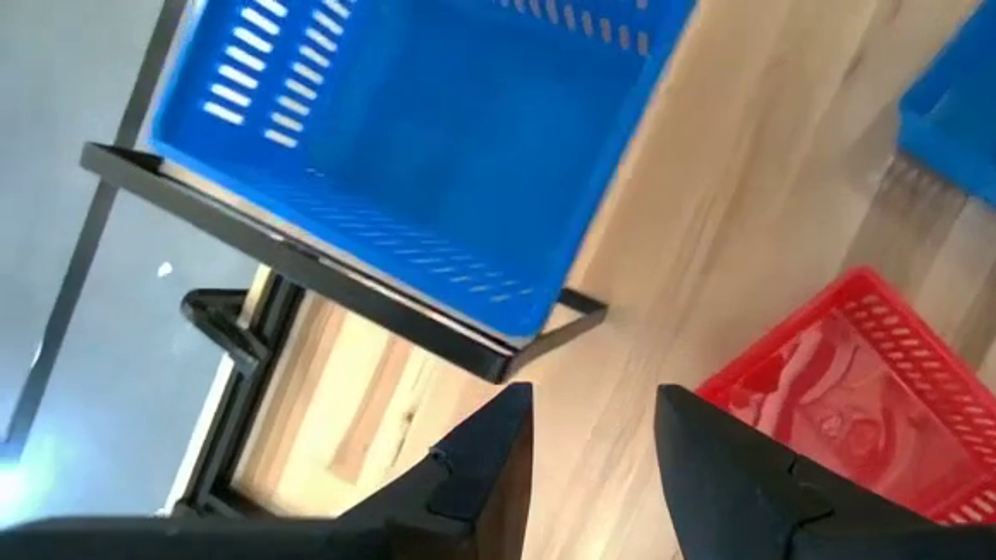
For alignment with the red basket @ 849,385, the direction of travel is right.
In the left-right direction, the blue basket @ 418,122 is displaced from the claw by sixty-seven millimetres to the left.
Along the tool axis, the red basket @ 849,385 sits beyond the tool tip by one hundred ninety-six millimetres.
